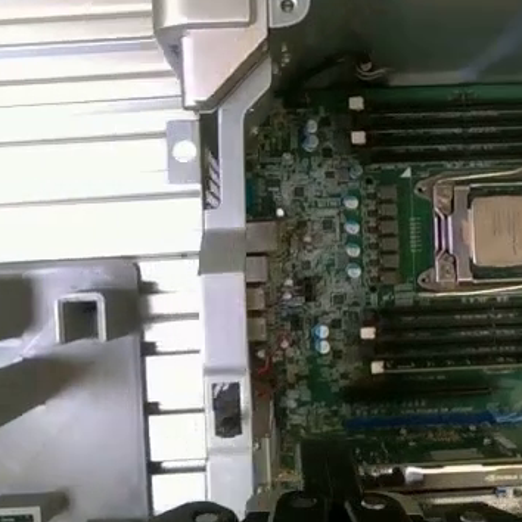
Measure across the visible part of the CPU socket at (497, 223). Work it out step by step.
Real size ≈ 7.4 cm
Opposite edges: (496, 171), (500, 292)
Size in pixels = √((500 − 496)² + (292 − 171)²) = 121 px
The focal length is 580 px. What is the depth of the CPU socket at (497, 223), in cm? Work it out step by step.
Distance from the camera = focal length × real size ÷ size in pixels = 580 × 7.4 ÷ 121 = 35.5 cm
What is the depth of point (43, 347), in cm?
37.4
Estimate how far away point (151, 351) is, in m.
0.38
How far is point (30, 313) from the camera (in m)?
0.37
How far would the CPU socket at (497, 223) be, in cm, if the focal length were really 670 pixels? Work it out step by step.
Distance from the camera = focal length × real size ÷ size in pixels = 670 × 7.4 ÷ 121 = 41.0 cm
